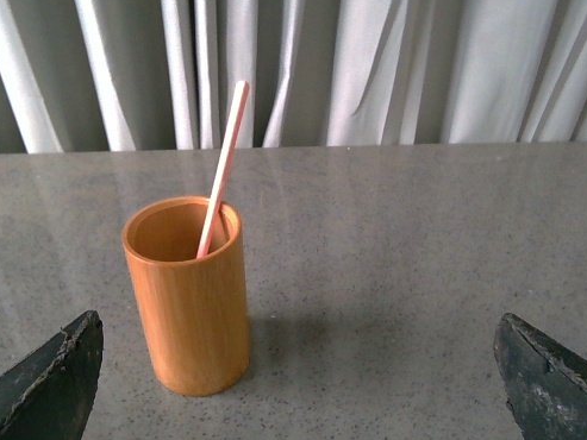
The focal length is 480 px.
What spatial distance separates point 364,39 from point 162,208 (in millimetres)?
403

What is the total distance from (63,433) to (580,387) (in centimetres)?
8.7

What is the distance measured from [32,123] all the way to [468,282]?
0.620m

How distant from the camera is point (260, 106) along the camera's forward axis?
68.6 centimetres

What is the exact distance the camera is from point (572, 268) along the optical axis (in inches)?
19.38

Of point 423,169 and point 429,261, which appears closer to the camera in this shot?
point 429,261

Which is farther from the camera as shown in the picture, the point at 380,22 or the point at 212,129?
the point at 212,129

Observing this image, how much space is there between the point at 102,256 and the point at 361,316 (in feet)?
0.902

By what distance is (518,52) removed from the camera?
2.097ft

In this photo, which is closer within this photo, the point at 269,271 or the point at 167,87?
the point at 269,271

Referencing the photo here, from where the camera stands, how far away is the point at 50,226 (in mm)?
536

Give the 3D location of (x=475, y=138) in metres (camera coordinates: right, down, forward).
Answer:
(0.271, -0.122, 0.725)

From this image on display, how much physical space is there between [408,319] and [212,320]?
194 mm

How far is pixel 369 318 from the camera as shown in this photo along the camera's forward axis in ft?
1.405

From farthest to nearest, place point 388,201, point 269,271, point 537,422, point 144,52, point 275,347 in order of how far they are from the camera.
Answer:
1. point 144,52
2. point 388,201
3. point 269,271
4. point 275,347
5. point 537,422

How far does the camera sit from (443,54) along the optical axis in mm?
671

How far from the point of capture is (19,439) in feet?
0.220

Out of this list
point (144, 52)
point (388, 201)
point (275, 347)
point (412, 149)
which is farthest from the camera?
point (412, 149)

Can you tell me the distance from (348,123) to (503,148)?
0.235 m

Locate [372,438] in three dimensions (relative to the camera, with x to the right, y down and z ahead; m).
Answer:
(0.054, 0.152, 0.333)

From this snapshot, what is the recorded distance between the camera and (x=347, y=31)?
627mm

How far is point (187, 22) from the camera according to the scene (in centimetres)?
60.8

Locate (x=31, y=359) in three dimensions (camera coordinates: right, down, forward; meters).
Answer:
(-0.044, 0.024, 0.077)
